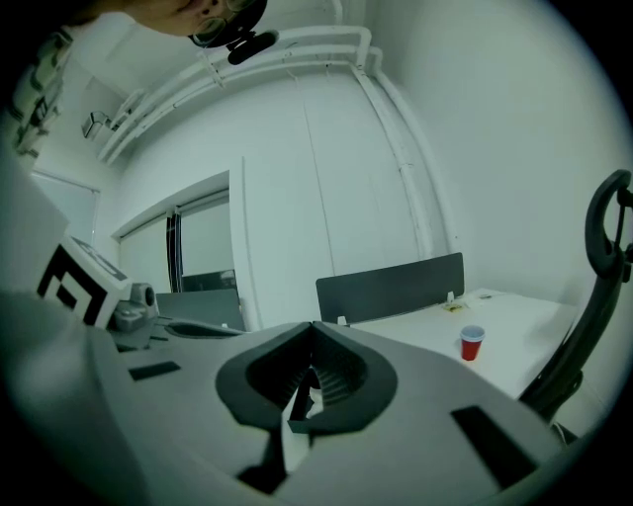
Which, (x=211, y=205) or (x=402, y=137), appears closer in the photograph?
(x=402, y=137)

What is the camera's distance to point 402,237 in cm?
78.6

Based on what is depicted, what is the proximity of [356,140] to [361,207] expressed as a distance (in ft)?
1.559

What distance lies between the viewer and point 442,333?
417mm

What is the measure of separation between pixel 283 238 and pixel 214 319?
0.643 m

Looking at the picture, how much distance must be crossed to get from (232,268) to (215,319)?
0.390 m

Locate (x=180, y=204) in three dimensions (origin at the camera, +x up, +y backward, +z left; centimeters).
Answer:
(42.0, -102.7, 120.7)

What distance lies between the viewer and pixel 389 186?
805 millimetres

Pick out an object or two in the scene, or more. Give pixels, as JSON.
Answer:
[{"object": "cup", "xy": [472, 343]}]

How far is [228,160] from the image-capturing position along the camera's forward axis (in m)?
0.869

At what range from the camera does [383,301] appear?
0.665m

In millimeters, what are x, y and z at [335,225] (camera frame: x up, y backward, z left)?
(140, -810, -109)

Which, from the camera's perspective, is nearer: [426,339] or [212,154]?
[426,339]

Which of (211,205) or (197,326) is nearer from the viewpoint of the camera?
(197,326)

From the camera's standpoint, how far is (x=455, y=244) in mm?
677

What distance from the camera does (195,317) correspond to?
752 millimetres

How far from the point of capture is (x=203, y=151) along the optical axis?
2.974ft

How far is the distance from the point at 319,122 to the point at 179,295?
5.005ft
